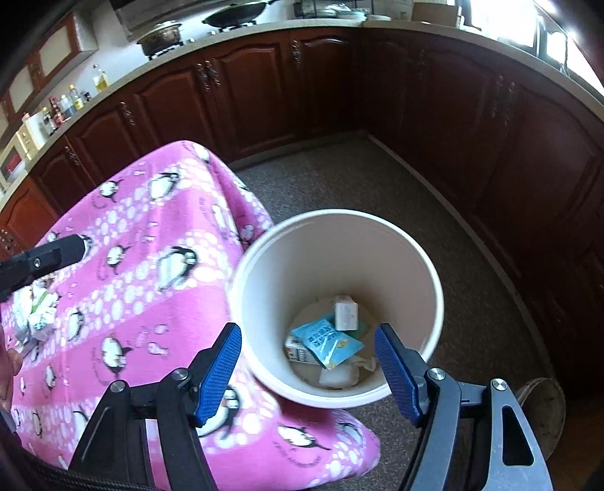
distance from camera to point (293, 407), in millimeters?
245
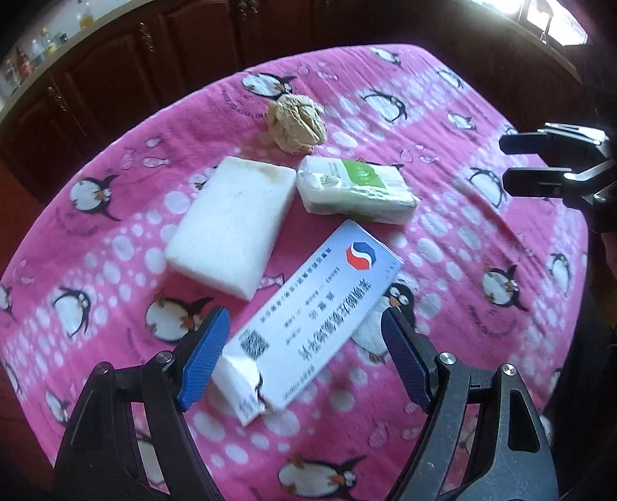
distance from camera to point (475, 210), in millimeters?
173
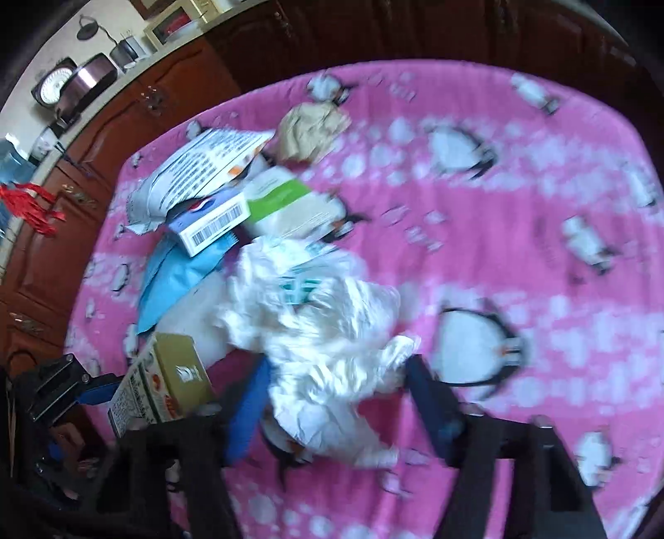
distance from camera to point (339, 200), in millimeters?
178
